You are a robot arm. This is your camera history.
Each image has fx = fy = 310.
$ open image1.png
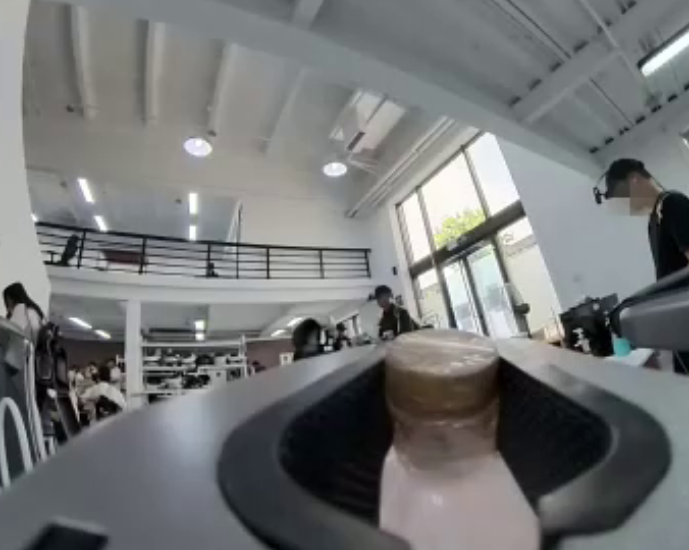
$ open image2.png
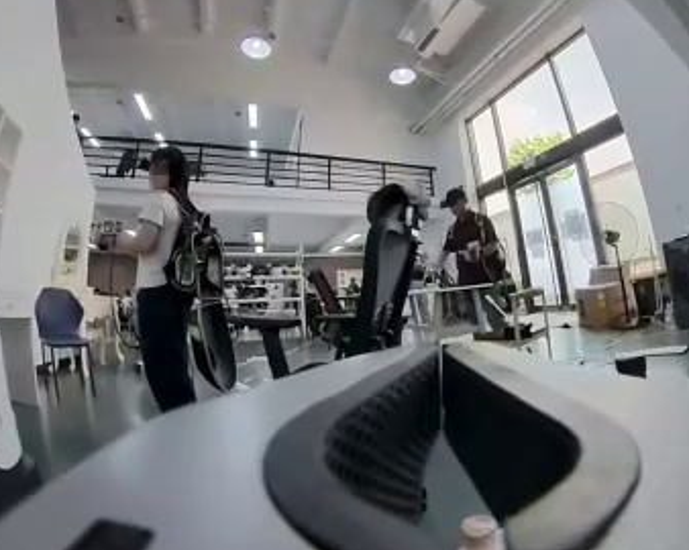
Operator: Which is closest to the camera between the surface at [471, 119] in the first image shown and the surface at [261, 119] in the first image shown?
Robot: It looks like the surface at [471, 119] in the first image shown is nearer.
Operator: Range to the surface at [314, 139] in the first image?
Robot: The surface at [314, 139] in the first image sits about 22.7 ft away.
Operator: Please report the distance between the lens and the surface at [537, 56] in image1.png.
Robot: The camera is 5.1 ft from the surface at [537, 56] in image1.png.
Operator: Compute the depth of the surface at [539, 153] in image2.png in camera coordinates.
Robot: 14.1 ft, roughly.
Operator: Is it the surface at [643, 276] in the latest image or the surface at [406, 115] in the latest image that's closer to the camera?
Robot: That's the surface at [643, 276] in the latest image.
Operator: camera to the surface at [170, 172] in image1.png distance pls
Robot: Depth: 21.0 ft.
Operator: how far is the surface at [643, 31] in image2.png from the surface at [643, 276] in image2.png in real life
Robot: I get 10.7 ft.
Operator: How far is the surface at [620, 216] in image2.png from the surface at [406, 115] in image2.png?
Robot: It comes to 18.2 ft.
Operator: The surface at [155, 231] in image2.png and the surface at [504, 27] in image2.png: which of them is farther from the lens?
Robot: It's the surface at [504, 27] in image2.png.
